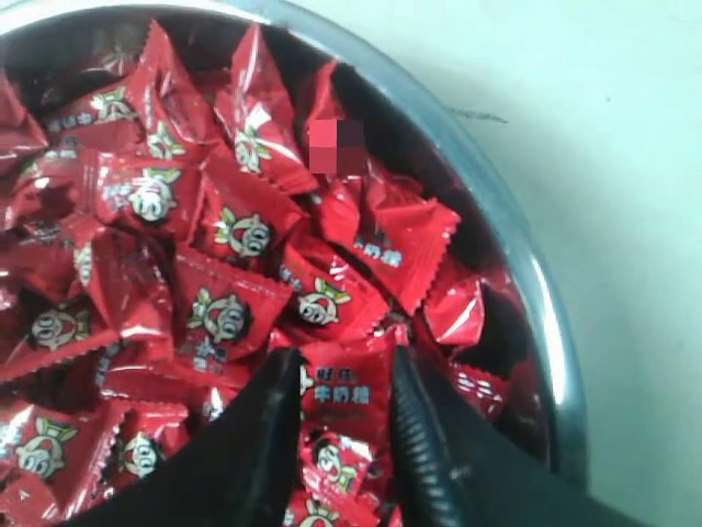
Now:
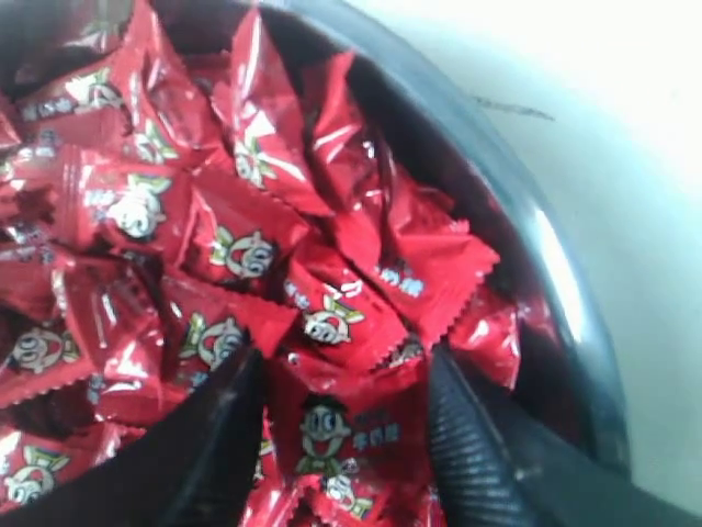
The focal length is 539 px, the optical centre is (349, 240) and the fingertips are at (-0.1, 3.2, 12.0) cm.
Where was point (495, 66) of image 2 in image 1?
[458, 81]
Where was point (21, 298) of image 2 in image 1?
[42, 277]
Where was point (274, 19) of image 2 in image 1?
[270, 33]
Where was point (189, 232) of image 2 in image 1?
[197, 215]
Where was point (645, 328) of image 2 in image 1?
[599, 304]
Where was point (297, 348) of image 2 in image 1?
[292, 326]
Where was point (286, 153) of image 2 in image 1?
[279, 136]
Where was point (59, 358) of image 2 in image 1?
[72, 337]
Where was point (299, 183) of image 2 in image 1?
[291, 161]
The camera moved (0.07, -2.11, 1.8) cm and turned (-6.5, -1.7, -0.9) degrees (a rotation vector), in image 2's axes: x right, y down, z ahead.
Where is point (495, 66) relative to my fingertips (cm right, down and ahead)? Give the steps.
Same point in image 1: (458, 81)
Lens distortion: small
Without the rotation = (458, 81) rotated by (6.5, 1.7, 0.9) degrees = (483, 13)
Parallax in y = 13 - 66 = -53 px
Pixels from centre = 13 - 240 = -227 px
Depth = (focal length × move down - pixels from centre × move ahead) / parallax = (539 × (-2.11) - (-227) × 1.8) / (-53) = (-1137.29 - (-408.6)) / (-53) = -728.69 / (-53) = 13.7 cm
Right of the camera = (x - centre x) × depth / focal length = (495 - 349) × 13.7 / 539 = 3.7 cm
Down from the camera = (y - centre y) × depth / focal length = (66 - 240) × 13.7 / 539 = -4.4 cm
Offset = (right, down, depth) - fingertips = (3.7, -4.4, 13.7) - (-0.1, 3.2, 12.0) = (3.8, -7.6, 1.7) cm
Is that point where the fingertips would close? no
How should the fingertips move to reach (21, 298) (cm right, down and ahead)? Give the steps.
Same point in image 1: (42, 277)
Lens distortion: small
Without the rotation = (42, 277) rotated by (6.5, 1.7, 0.9) degrees = (63, 211)
Parallax in y = 211 - 298 = -87 px
Pixels from centre = 211 - 240 = -29 px
Depth = (focal length × move down - pixels from centre × move ahead) / parallax = (539 × (-2.11) - (-29) × 1.8) / (-87) = (-1137.29 - (-52.2)) / (-87) = -1085.09 / (-87) = 12.5 cm
Right of the camera = (x - centre x) × depth / focal length = (21 - 349) × 12.5 / 539 = -7.6 cm
Down from the camera = (y - centre y) × depth / focal length = (298 - 240) × 12.5 / 539 = 1.3 cm
Offset = (right, down, depth) - fingertips = (-7.6, 1.3, 12.5) - (-0.1, 3.2, 12.0) = (-7.5, -1.9, 0.5) cm
Is that point where the fingertips would close? no
